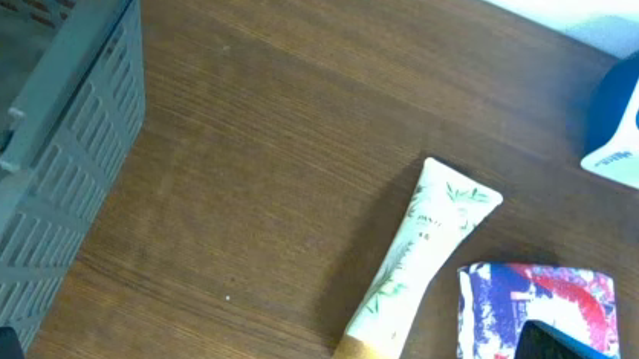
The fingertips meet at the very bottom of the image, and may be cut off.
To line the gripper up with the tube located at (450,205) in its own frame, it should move 161 mm right and 150 mm down.
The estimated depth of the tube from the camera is 454 mm.
